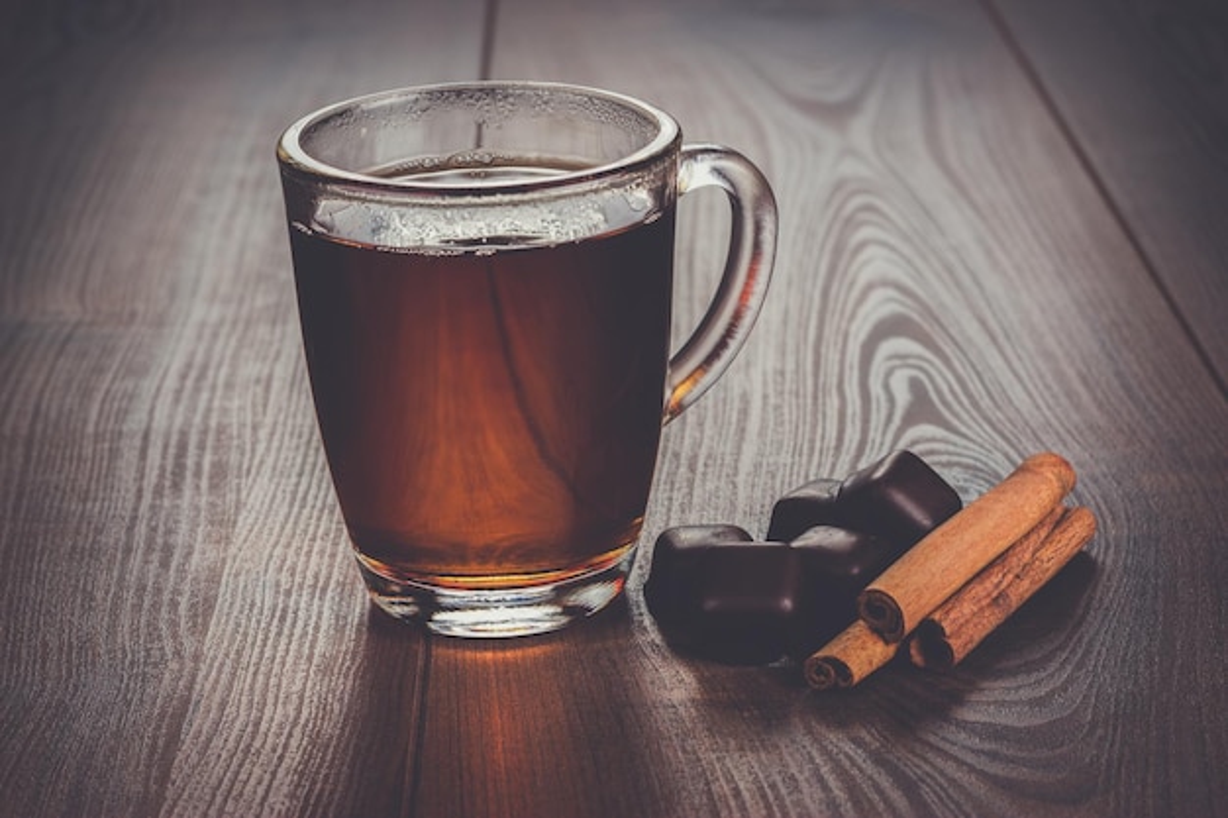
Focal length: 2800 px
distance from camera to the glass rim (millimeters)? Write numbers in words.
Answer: Five hundred thirty millimetres.
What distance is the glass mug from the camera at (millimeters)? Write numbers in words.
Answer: Five hundred fifty millimetres.
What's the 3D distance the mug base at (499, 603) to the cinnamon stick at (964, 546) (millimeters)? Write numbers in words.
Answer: Ninety-eight millimetres.
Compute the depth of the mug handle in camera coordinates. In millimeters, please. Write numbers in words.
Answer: Five hundred ninety-nine millimetres.
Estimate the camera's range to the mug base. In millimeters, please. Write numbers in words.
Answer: Five hundred eighty-one millimetres.
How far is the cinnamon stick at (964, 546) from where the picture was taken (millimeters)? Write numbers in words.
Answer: Five hundred eighty-seven millimetres.
